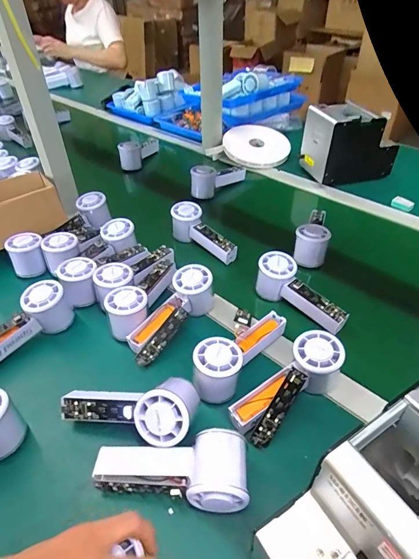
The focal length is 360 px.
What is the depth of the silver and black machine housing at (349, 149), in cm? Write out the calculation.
Opposite edges: (301, 146), (399, 146)
True size: about 23.0 cm
Apparent size = 399 - 301 = 98 px
Depth = focal length * true size / apparent size = 360 * 23.0 / 98 = 84.5 cm
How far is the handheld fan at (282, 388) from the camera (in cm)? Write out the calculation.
Opposite edges: (338, 339), (243, 435)
True size: about 15.5 cm
Apparent size = sqrt((338 - 243)^2 + (435 - 339)^2) = 135 px
Depth = focal length * true size / apparent size = 360 * 15.5 / 135 = 41.3 cm
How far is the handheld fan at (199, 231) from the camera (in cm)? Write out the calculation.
Opposite edges: (172, 206), (227, 265)
True size: about 15.0 cm
Apparent size = sqrt((227 - 172)^2 + (265 - 206)^2) = 81 px
Depth = focal length * true size / apparent size = 360 * 15.0 / 81 = 66.7 cm
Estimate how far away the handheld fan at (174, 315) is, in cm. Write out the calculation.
Opposite edges: (132, 350), (211, 272)
True size: about 15.9 cm
Apparent size = sqrt((211 - 132)^2 + (350 - 272)^2) = 111 px
Depth = focal length * true size / apparent size = 360 * 15.9 / 111 = 51.6 cm
